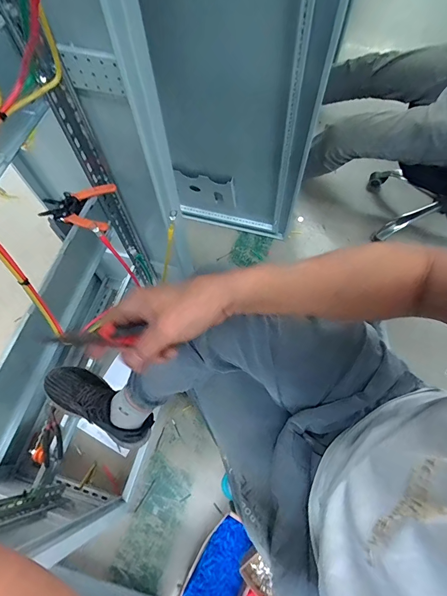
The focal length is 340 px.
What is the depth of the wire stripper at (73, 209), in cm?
69.0
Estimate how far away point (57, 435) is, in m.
0.81
